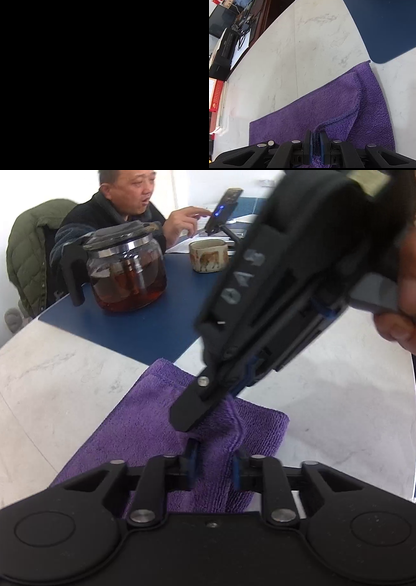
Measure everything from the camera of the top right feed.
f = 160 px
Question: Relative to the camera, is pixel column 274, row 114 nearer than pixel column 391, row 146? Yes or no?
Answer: no

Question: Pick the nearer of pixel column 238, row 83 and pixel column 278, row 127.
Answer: pixel column 278, row 127

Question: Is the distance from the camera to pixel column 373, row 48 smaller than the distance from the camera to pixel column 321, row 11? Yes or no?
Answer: yes

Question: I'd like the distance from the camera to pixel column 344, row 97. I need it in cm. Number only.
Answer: 21.3

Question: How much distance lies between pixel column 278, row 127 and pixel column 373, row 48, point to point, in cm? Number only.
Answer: 22.6

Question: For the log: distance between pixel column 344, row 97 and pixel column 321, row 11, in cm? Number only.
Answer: 23.1

